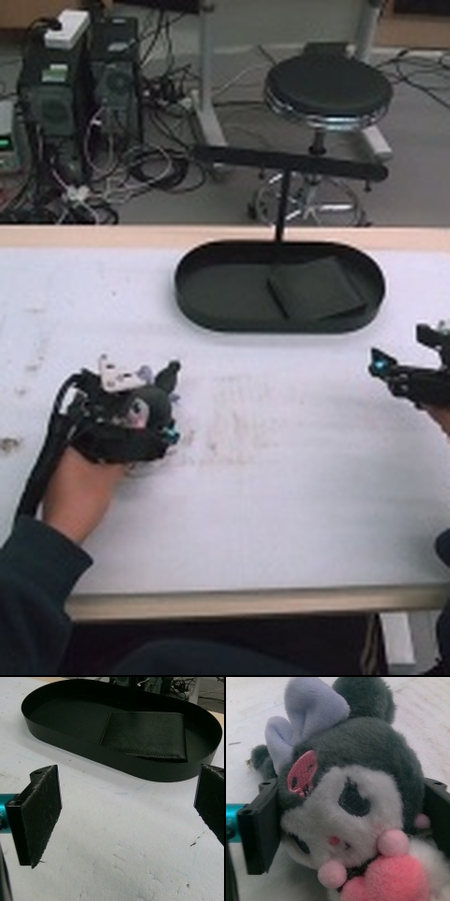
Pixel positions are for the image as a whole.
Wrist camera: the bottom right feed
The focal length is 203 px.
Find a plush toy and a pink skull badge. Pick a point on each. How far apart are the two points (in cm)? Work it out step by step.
Plush toy: pixel (353, 812), depth ≈ 7.3 cm
Pink skull badge: pixel (302, 772), depth ≈ 7.9 cm
Offset across the image ≈ 2.4 cm
Depth offset = 7.9 - 7.3 = 0.6 cm
Straight-line distance = √(offset across the image² + depth offset²) = √(2.4² + 0.6²) = 2.5 cm
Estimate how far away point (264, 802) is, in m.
0.075
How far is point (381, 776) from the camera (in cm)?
7.2
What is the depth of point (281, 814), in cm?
8.4
